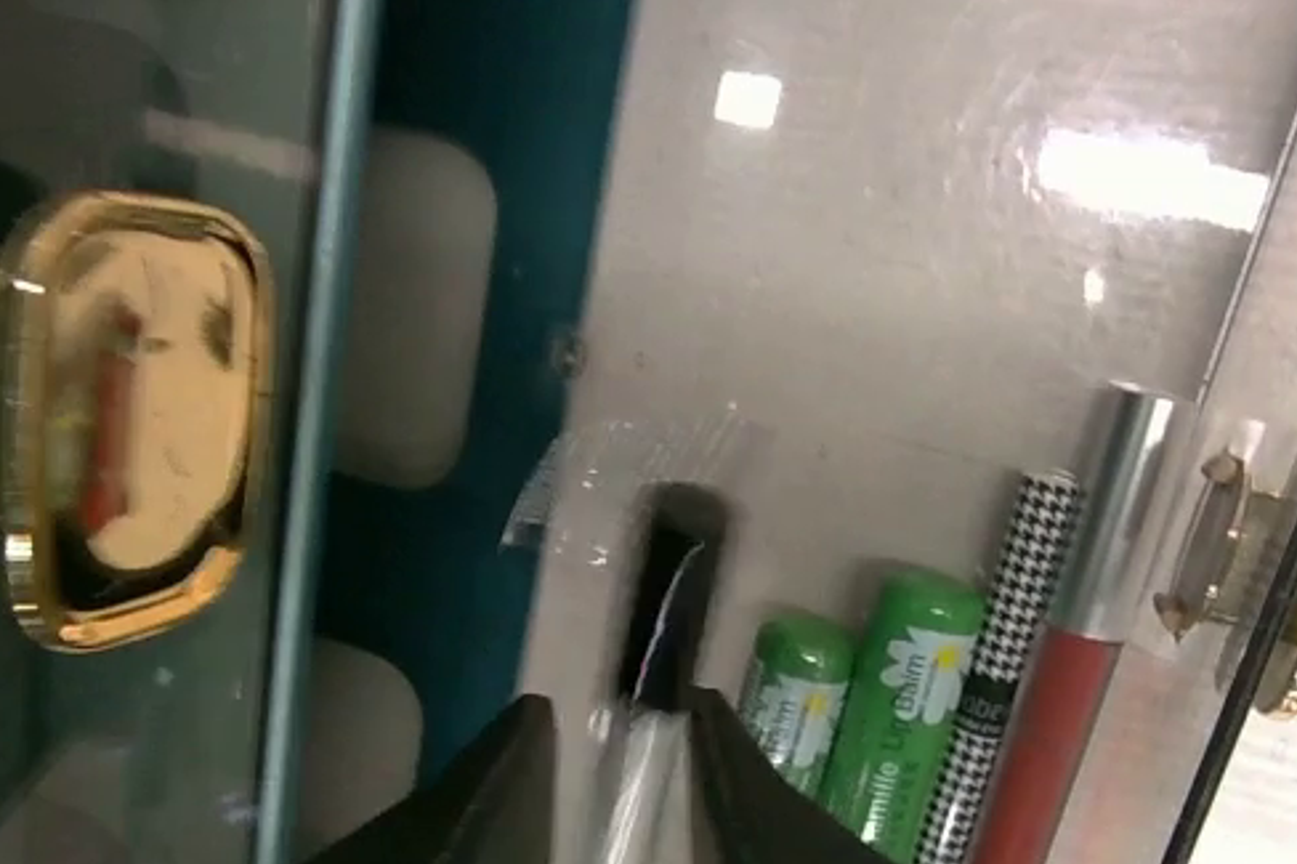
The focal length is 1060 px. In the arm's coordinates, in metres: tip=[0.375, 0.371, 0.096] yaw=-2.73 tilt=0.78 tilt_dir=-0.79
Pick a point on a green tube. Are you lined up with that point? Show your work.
Green tube: at (912, 657)
Spot straight below the gripper: (742, 626)
Gap right in the image ≈ 0.034 m
Gap up in the image ≈ -0.002 m
Image right, in the arm's axes = (cos(yaw), sin(yaw)) = (cos(-2.73), sin(-2.73)) = (-0.916, -0.400)
Image up, in the arm's axes = (-sin(yaw), cos(yaw)) = (0.400, -0.916)
Move = gap right × image right + gap up × image up = 0.034 × (-0.916, -0.400) + (-0.002) × (0.400, -0.916) = (-0.032, -0.012) m
Target = tip + move = (0.375, 0.371) + (-0.032, -0.012) = (0.343, 0.359) m
Distance to move = √((-0.032)² + (-0.012)²) = 0.034 m
Lined up (within 0.02 m)? 0.034 ≥ 0.02, so no
